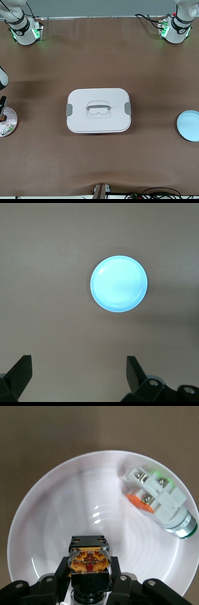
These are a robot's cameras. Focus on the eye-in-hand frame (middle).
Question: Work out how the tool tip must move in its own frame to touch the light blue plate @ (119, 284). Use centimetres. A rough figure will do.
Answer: Right by 11 cm, up by 10 cm and forward by 39 cm

